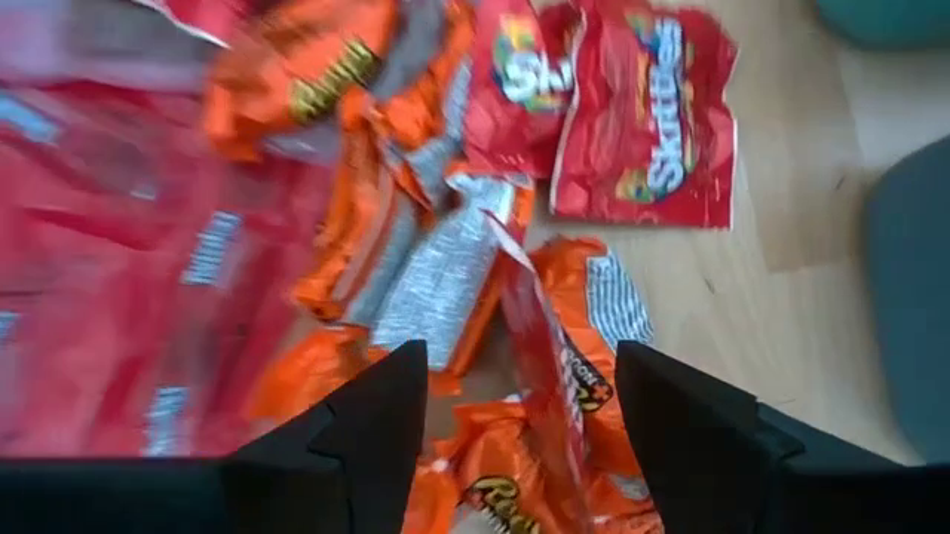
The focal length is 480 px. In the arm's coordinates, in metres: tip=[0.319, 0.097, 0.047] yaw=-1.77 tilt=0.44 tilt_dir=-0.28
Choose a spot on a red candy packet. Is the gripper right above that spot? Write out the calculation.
Red candy packet: pixel (644, 168)
Going straight down, the gripper lands at: (513, 343)
Offset right in the picture ~ 0.047 m
Offset up in the picture ~ 0.056 m
Picture right, in the arm's axes = (cos(yaw), sin(yaw)) = (cos(-1.77), sin(-1.77)) = (-0.198, -0.980)
Picture up, in the arm's axes = (-sin(yaw), cos(yaw)) = (0.980, -0.198)
Move = offset right * picture right + offset up * picture up = 0.047 * (-0.198, -0.980) + 0.056 * (0.980, -0.198) = (0.046, -0.057) m
Goal = tip + move = (0.319, 0.097) + (0.046, -0.057) = (0.365, 0.040) m
Distance to move = sqrt(0.046**2 + (-0.057)**2) = 0.073 m
Lined up (within 0.02 m)? 0.073 >= 0.02, so no
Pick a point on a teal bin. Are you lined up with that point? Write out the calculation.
Teal bin: pixel (895, 24)
Going straight down, the gripper lands at: (513, 343)
Offset right in the picture ~ 0.135 m
Offset up in the picture ~ 0.107 m
Picture right, in the arm's axes = (cos(yaw), sin(yaw)) = (cos(-1.77), sin(-1.77)) = (-0.198, -0.980)
Picture up, in the arm's axes = (-sin(yaw), cos(yaw)) = (0.980, -0.198)
Move = offset right * picture right + offset up * picture up = 0.135 * (-0.198, -0.980) + 0.107 * (0.980, -0.198) = (0.078, -0.153) m
Goal = tip + move = (0.319, 0.097) + (0.078, -0.153) = (0.397, -0.056) m
Distance to move = sqrt(0.078**2 + (-0.153)**2) = 0.172 m
Lined up (within 0.02 m)? 0.172 >= 0.02, so no
